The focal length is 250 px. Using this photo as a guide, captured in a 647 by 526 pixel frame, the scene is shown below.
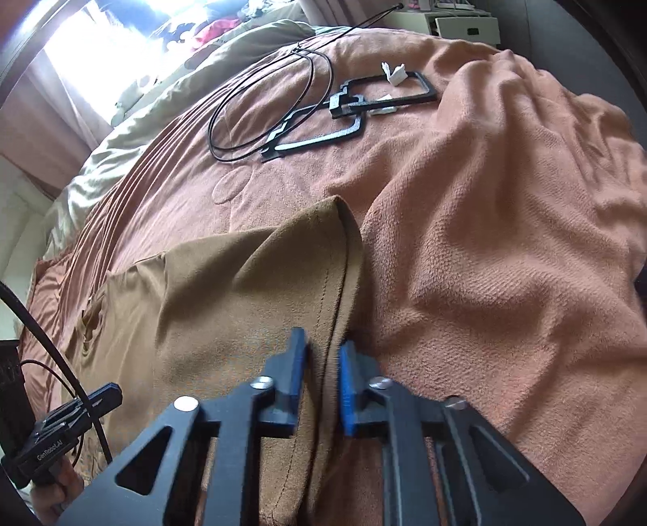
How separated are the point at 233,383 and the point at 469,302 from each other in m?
0.130

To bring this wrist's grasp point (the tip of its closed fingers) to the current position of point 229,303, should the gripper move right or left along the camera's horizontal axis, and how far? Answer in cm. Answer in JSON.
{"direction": "left", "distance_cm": 5.8}

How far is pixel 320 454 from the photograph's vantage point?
0.093 metres

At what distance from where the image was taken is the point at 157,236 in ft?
0.739

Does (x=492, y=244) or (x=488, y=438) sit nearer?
(x=488, y=438)

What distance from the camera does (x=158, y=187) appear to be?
0.901 ft

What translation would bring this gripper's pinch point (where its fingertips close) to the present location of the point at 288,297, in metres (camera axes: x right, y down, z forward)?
(-0.019, -0.023, 0.003)

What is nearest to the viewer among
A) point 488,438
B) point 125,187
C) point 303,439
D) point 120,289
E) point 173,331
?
point 488,438

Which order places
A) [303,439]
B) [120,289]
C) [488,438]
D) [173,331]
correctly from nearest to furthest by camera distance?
1. [488,438]
2. [303,439]
3. [173,331]
4. [120,289]

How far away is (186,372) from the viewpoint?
142mm

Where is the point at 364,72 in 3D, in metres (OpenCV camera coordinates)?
(0.045, -0.210, 0.205)

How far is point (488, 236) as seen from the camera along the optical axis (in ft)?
0.369

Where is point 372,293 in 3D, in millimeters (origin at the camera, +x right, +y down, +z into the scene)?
(24, 11, 121)

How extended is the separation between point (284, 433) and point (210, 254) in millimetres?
125

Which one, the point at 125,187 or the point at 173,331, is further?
the point at 125,187

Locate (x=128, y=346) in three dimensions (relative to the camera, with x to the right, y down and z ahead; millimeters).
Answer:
(-181, 70, 178)

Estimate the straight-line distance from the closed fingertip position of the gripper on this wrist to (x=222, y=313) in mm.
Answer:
67

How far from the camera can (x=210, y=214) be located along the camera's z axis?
0.200 m

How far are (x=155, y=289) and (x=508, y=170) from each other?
10.61 inches

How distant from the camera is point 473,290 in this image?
0.102m

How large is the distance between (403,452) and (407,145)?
16.5cm

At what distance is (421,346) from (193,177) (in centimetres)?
26.9

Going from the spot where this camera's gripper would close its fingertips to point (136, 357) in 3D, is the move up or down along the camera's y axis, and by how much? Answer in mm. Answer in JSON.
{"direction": "down", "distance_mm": 40}

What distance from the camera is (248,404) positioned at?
6.9cm

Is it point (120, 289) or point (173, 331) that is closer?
point (173, 331)

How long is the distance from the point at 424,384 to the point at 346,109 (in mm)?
203

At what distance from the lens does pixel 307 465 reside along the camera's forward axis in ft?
0.296
